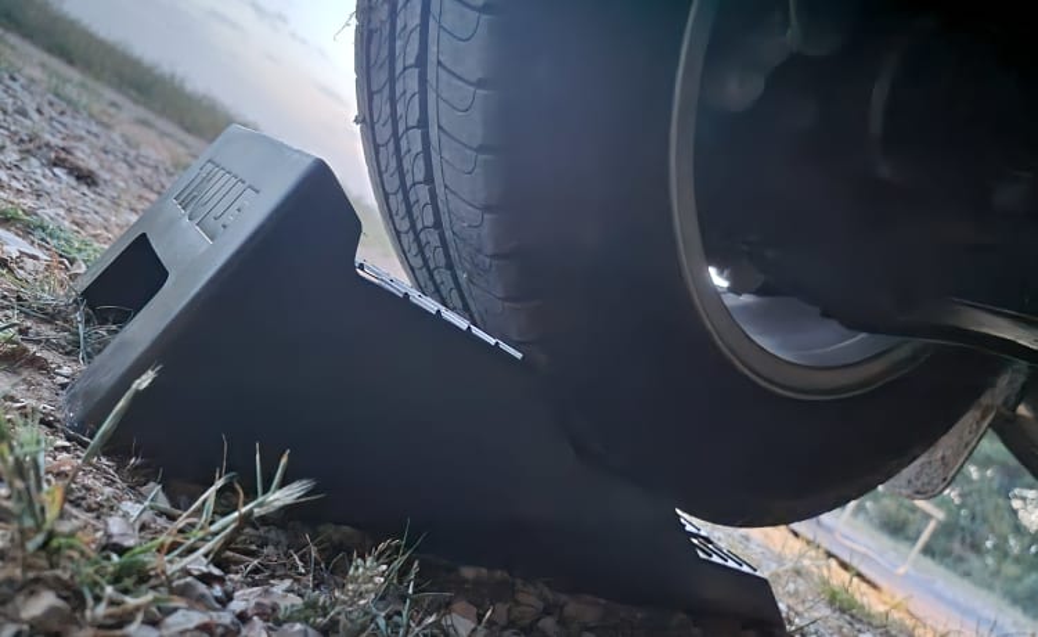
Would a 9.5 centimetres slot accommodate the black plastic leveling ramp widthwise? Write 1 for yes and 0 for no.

0

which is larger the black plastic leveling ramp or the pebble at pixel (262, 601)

The black plastic leveling ramp

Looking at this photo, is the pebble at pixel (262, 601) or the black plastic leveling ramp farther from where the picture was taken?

The black plastic leveling ramp

